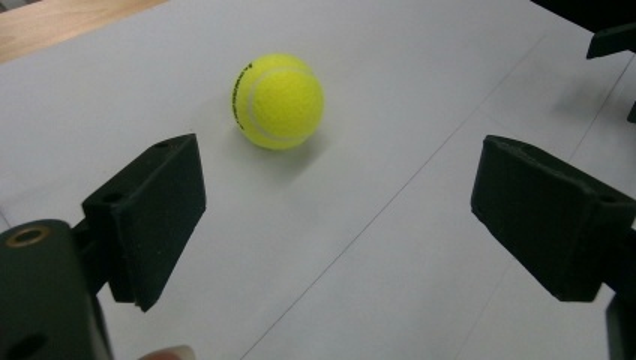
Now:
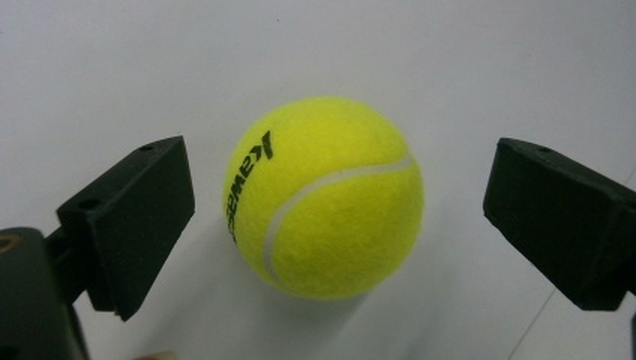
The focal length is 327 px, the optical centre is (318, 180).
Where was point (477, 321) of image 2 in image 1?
[370, 183]
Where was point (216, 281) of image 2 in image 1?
[224, 157]
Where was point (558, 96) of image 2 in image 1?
[421, 84]
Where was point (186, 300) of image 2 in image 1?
[208, 164]
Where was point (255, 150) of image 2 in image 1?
[246, 68]
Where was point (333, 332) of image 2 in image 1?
[287, 182]
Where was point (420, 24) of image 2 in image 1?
[339, 51]
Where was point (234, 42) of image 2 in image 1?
[237, 57]
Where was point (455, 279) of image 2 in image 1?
[357, 163]
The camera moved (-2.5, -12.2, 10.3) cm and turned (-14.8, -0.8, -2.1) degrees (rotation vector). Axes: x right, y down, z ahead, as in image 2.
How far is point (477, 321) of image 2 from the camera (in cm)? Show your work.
Same point in image 1: (370, 183)
Lens distortion: small
Corrected for the turn = (370, 183) rotated by (14.8, 0.8, 2.1) degrees = (378, 99)
Parallax in y = 99 - 321 = -222 px
Pixels from centre = 99 - 180 = -81 px
Depth = (focal length · move down - pixels from centre · move ahead) / parallax = (327 · (-12.2) - (-81) · 10.3) / (-222) = (-3989.4 - (-834.3)) / (-222) = -3155.1 / (-222) = 14.2 cm
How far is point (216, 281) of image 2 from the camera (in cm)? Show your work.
Same point in image 1: (224, 157)
Lens distortion: small
Corrected for the turn = (224, 157) rotated by (14.8, 0.8, 2.1) degrees = (226, 65)
Parallax in y = 65 - 281 = -216 px
Pixels from centre = 65 - 180 = -115 px
Depth = (focal length · move down - pixels from centre · move ahead) / parallax = (327 · (-12.2) - (-115) · 10.3) / (-216) = (-3989.4 - (-1184.5)) / (-216) = -2804.9 / (-216) = 13.0 cm
